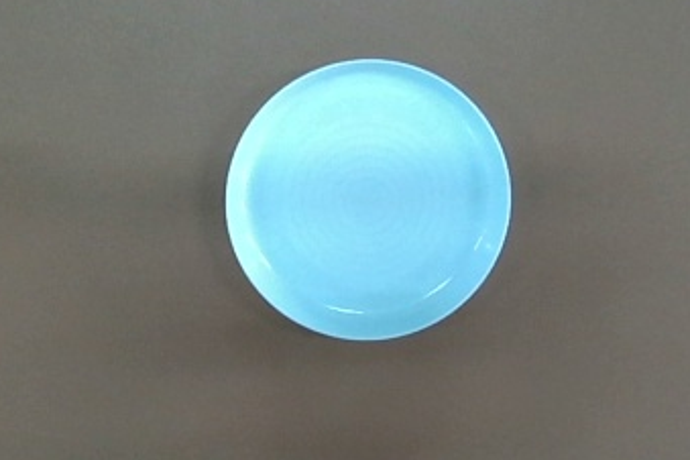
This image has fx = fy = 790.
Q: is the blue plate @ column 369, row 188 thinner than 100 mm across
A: no
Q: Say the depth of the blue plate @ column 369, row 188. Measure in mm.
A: 520
